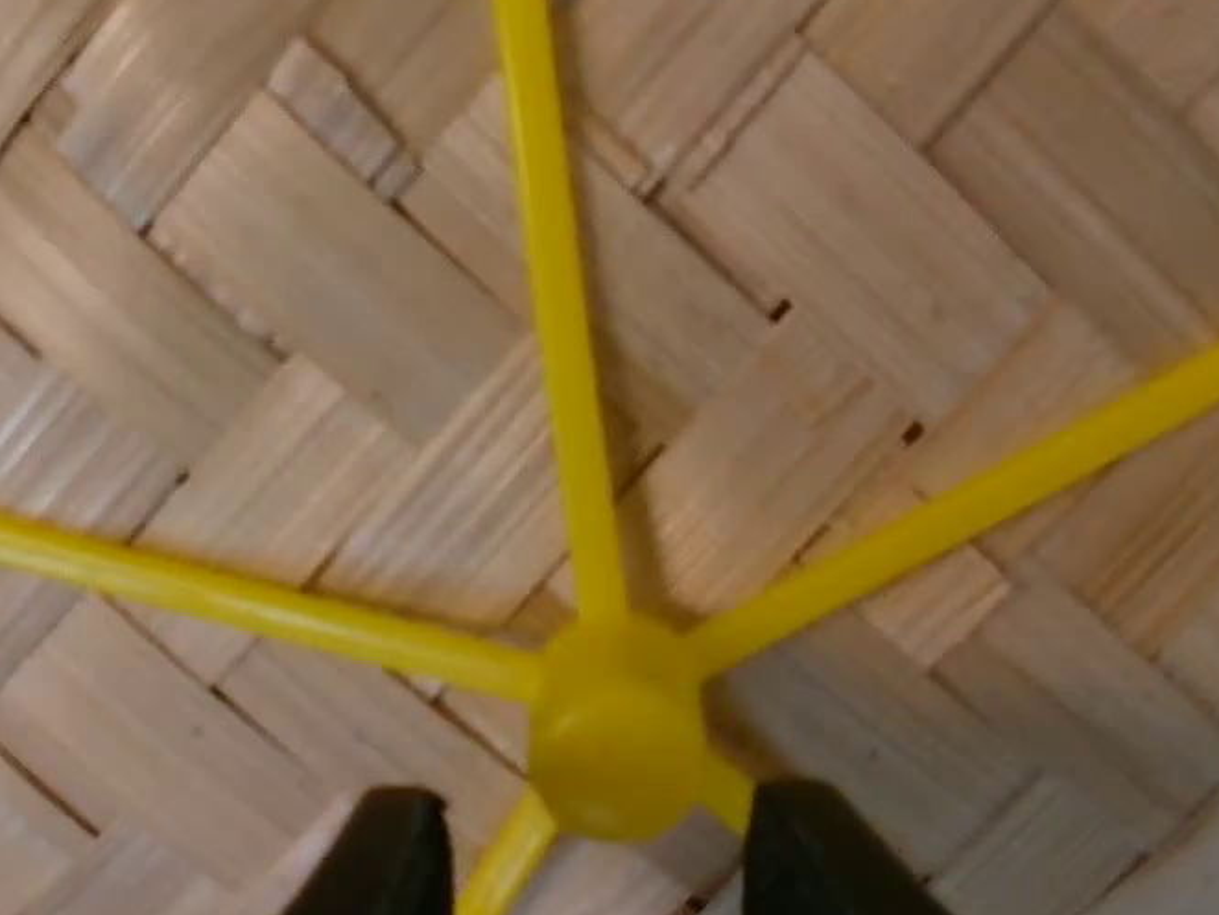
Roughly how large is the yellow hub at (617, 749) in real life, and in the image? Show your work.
Actual size ≈ 1.7 cm
Opposite edges: (617, 620), (617, 840)
Apparent size = 840 − 620 = 220 px
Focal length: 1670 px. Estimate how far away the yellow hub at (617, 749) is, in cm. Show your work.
Distance = focal length × actual size ÷ apparent size = 1670 × 1.7 ÷ 220 = 12.9 cm
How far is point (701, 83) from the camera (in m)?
0.12
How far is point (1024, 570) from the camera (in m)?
0.13
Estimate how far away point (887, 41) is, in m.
0.12
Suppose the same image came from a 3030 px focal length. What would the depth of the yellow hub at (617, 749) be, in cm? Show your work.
Distance = focal length × actual size ÷ apparent size = 3030 × 1.7 ÷ 220 = 23.4 cm
